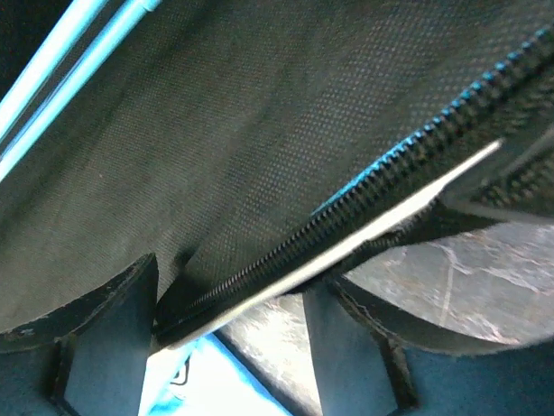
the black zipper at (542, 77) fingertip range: 107 millimeters
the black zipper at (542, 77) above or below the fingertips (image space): above
